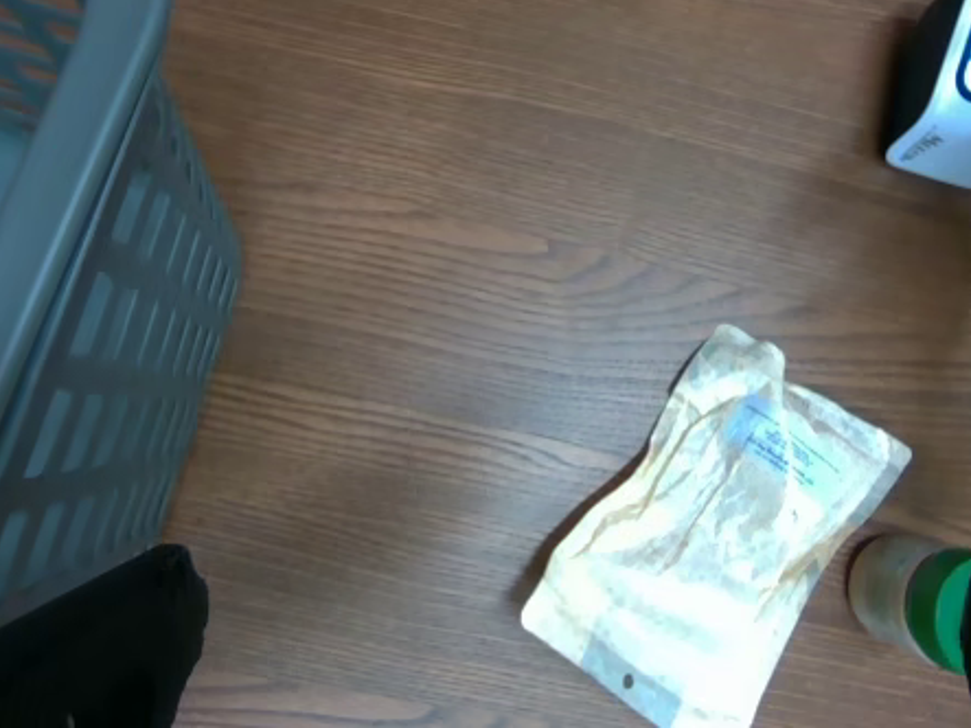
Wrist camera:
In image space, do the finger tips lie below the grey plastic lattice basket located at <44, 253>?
yes

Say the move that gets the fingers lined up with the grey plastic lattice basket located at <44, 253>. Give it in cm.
left: 11.4 cm; up: 1.9 cm

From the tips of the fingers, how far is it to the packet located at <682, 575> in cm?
around 34.4 cm

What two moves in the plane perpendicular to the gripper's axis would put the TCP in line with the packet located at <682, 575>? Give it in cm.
right: 7.6 cm; down: 23.5 cm

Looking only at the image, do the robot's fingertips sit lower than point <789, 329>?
yes

